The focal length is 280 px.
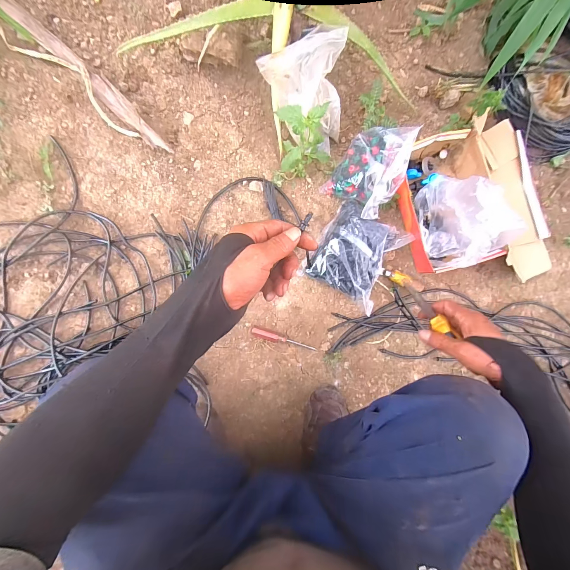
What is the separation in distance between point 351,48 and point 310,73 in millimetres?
249

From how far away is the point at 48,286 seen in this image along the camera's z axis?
56.4cm

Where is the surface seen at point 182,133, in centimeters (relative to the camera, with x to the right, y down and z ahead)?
(-23.0, -33.9, 62.8)

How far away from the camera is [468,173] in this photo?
659 mm

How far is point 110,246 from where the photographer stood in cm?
58.4

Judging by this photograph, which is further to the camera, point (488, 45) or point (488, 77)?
point (488, 45)

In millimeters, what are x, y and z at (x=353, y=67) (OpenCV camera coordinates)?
(173, -548, 708)

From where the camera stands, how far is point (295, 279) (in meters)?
0.655

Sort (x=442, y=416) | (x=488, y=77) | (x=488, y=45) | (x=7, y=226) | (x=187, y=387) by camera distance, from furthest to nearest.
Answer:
(x=488, y=45) > (x=488, y=77) > (x=7, y=226) > (x=187, y=387) > (x=442, y=416)

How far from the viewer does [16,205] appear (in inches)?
21.95

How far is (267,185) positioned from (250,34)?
14.54 inches

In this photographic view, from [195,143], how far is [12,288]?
472 mm

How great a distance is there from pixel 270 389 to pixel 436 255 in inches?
19.51

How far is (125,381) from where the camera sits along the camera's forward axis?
21.6 centimetres

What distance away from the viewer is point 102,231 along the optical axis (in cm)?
58.5

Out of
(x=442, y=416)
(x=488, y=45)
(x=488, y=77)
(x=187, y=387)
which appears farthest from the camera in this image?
(x=488, y=45)

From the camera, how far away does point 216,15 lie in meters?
0.531

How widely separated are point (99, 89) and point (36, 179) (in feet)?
0.741

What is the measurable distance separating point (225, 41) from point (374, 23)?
0.395 meters

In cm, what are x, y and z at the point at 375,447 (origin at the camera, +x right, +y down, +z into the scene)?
(10.9, 19.5, 33.9)

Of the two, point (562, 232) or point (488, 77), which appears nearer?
point (488, 77)

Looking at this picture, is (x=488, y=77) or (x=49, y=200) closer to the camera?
(x=49, y=200)

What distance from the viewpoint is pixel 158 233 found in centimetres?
60.0
